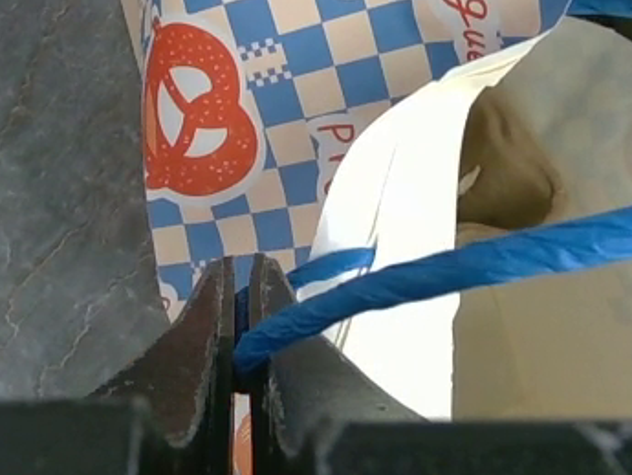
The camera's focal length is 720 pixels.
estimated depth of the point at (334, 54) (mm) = 170
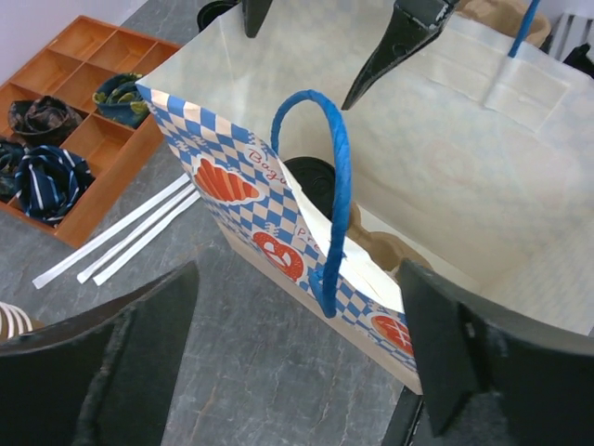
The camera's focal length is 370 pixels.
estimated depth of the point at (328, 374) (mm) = 401
